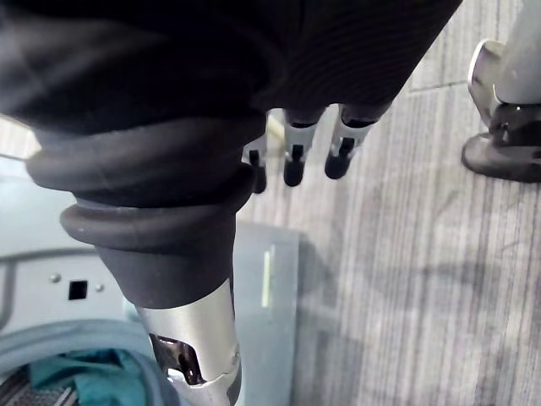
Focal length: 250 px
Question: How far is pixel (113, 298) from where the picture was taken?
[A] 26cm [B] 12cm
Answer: [A]

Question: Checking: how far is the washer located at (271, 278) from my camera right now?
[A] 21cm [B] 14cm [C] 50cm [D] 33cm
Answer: [C]

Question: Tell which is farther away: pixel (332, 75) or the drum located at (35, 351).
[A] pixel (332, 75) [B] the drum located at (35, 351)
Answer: [B]

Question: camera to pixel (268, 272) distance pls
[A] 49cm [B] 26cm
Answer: [A]

